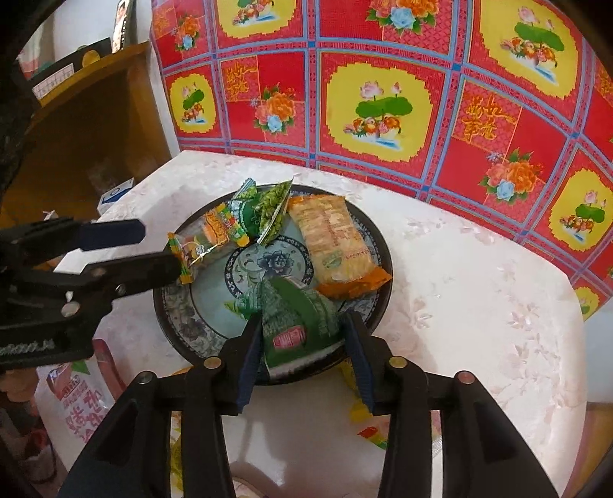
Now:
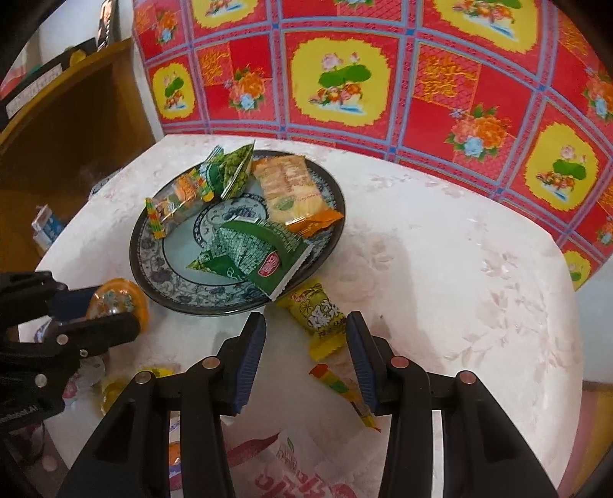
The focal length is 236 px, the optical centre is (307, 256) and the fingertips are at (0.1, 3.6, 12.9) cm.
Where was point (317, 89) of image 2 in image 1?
[353, 118]
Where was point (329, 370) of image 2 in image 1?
[377, 432]
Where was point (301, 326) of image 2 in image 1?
[347, 388]
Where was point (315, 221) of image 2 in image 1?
[364, 282]
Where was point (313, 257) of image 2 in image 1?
[363, 319]
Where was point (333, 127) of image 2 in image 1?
[367, 160]
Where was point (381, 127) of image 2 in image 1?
[416, 165]
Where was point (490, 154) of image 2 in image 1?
[520, 198]
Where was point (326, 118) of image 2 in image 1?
[360, 150]
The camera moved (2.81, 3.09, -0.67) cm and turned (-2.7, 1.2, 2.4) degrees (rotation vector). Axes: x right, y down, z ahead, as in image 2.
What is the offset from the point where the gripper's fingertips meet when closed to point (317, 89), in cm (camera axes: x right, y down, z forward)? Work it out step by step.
In image 1: (353, 118)
Lens distortion: too large to triangulate
Estimated depth ≈ 22.4 cm
Right of the camera ≈ 1.2 cm
Down from the camera ≈ -19.5 cm
Offset = (right, down, depth) − fingertips = (1.2, -19.5, 22.4) − (0.1, 3.6, 12.9) = (1.1, -23.1, 9.5) cm
Between the fingers? no
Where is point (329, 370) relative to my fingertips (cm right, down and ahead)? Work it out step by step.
In image 1: (377, 432)
Lens distortion: too large to triangulate
Estimated depth ≈ 11.2 cm
Right of the camera ≈ 1.1 cm
Down from the camera ≈ 5.9 cm
Offset = (right, down, depth) − fingertips = (1.1, 5.9, 11.2) − (0.1, 3.6, 12.9) = (1.0, 2.3, -1.7) cm
Between the fingers? maybe
